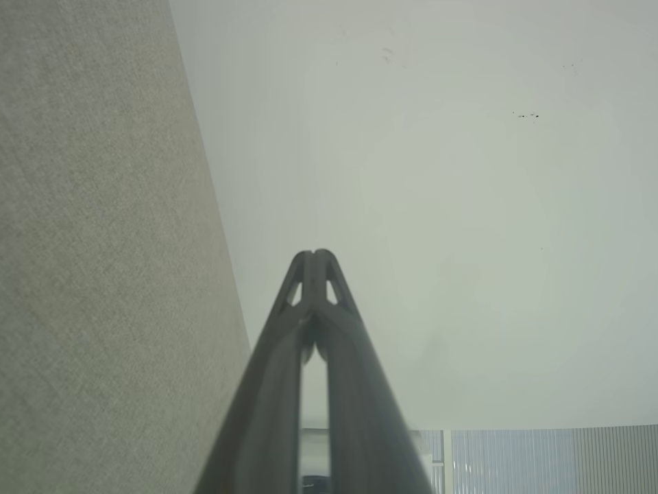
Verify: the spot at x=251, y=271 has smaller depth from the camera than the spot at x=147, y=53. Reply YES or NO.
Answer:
NO
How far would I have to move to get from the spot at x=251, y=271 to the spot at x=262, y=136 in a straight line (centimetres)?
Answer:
Approx. 31.9 centimeters
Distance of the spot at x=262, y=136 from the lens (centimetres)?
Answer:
Approx. 58.4 centimeters
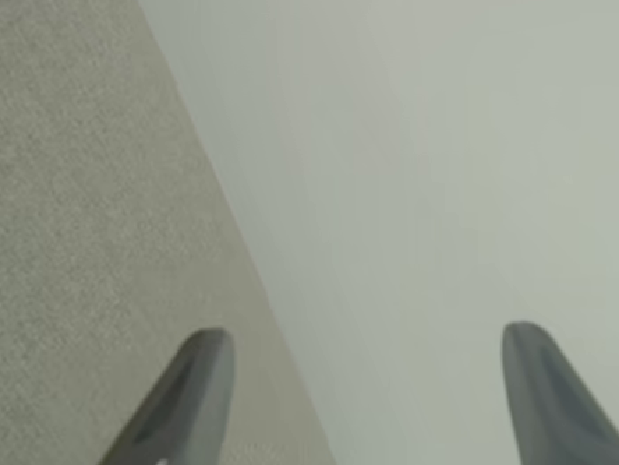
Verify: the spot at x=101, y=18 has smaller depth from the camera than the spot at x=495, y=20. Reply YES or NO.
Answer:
YES
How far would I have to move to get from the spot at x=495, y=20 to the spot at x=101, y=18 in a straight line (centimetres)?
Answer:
Approx. 34.0 centimeters
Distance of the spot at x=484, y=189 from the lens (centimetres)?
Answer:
Approx. 62.6 centimeters
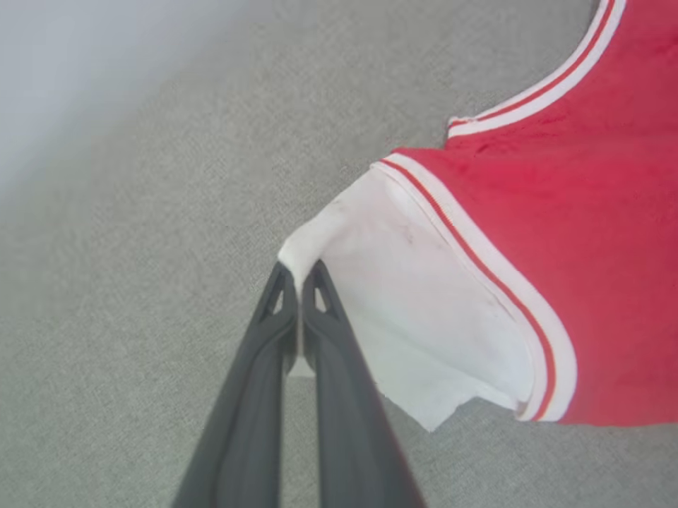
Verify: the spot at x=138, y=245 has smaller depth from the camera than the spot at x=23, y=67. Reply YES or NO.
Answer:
YES
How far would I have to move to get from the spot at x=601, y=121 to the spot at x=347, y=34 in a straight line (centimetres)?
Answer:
Approx. 17.7 centimeters
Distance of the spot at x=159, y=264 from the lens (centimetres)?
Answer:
Approx. 23.0 centimeters
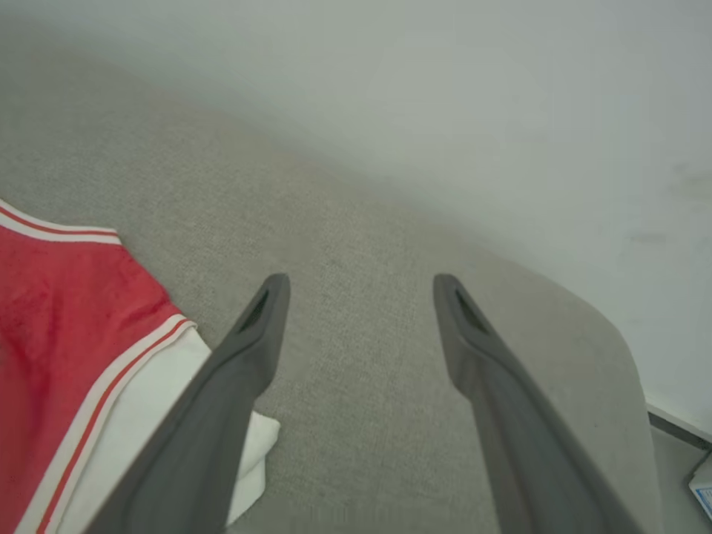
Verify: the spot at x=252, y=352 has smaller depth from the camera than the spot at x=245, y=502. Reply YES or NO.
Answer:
YES
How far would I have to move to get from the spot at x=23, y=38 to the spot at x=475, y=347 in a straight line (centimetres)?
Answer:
Approx. 57.0 centimeters
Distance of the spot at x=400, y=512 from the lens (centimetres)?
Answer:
Approx. 22.0 centimeters
